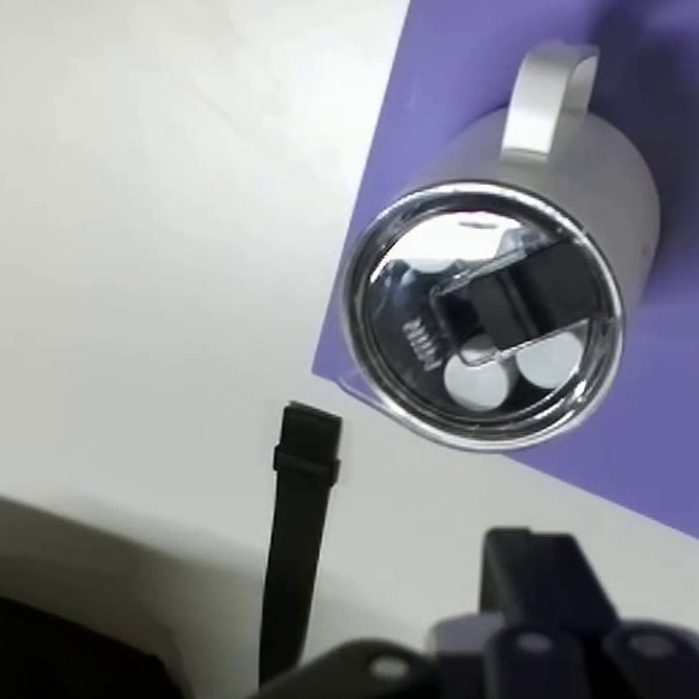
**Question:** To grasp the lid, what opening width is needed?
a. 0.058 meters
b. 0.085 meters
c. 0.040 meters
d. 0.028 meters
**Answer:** b

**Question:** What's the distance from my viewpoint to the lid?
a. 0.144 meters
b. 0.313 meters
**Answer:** b

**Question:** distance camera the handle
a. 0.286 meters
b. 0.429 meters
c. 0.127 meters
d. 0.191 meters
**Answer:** a

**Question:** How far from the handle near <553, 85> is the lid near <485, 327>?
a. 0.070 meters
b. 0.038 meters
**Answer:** a

